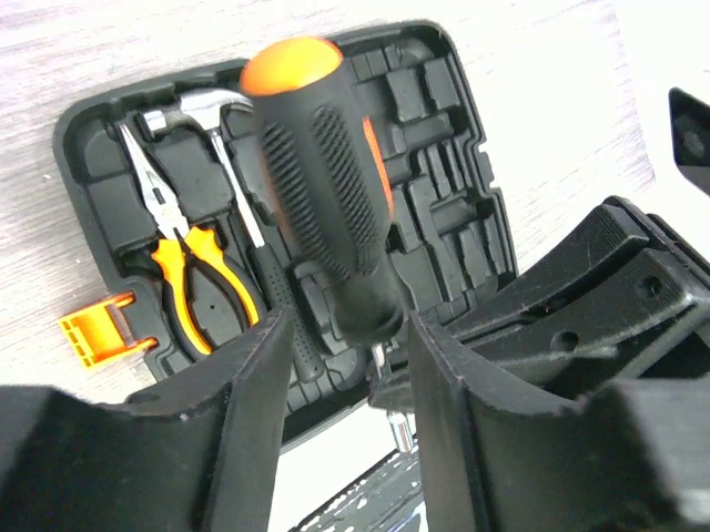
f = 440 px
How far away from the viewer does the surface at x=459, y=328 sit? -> roughly 182 mm
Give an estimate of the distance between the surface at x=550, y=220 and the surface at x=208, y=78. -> roughly 357 mm
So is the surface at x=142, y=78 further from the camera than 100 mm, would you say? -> yes
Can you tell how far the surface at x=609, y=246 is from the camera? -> roughly 160 mm
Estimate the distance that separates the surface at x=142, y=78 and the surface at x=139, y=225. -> roughly 99 mm
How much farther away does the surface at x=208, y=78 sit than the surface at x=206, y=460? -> roughly 202 mm
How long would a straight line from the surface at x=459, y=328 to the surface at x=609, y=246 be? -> roughly 64 mm
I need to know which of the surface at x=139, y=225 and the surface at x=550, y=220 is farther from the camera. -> the surface at x=550, y=220
